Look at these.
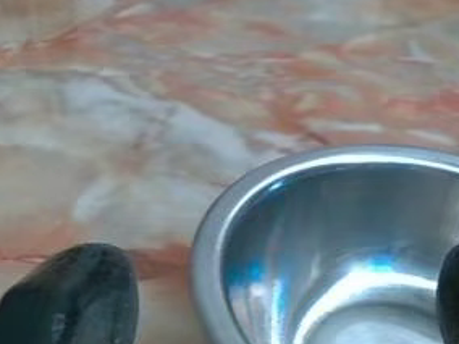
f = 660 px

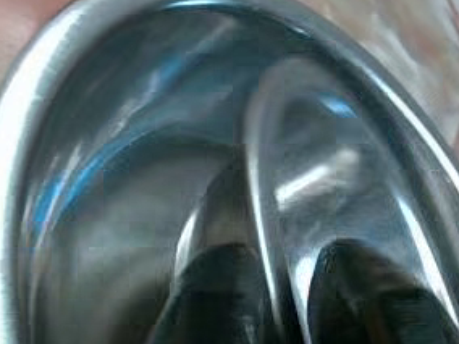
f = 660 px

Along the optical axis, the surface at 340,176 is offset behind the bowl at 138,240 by 3.0 centimetres.
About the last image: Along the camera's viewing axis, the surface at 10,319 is 8.7 centimetres out.
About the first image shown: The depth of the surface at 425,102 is 33.8 centimetres.
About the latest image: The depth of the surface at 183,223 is 15.4 centimetres.
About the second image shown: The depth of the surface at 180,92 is 15.8 centimetres.
